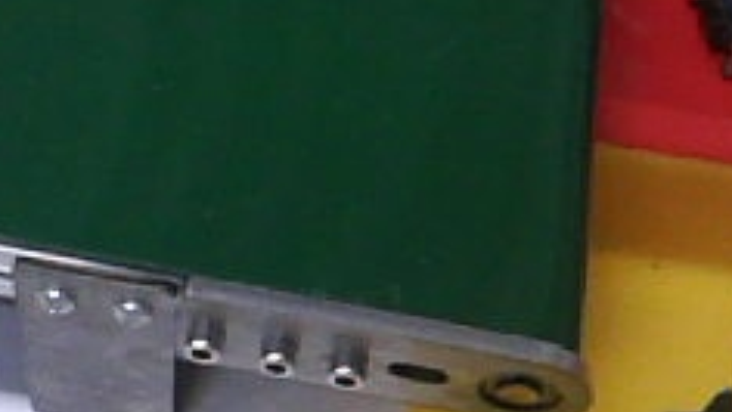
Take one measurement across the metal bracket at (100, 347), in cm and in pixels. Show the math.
True span ≈ 3.3 cm
Endpoints: (22, 336), (175, 358)
Span in pixels = sqrt((175 - 22)^2 + (358 - 336)^2) = 155 px
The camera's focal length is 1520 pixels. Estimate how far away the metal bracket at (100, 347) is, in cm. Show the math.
Distance from the camera = focal length * true span / span in pixels = 1520 * 3.3 / 155 = 32.4 cm
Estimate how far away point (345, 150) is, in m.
0.312
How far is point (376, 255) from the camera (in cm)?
30.0
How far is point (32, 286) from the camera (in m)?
0.304
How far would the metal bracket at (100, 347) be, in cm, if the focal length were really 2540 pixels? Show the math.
Distance from the camera = focal length * true span / span in pixels = 2540 * 3.3 / 155 = 54.1 cm
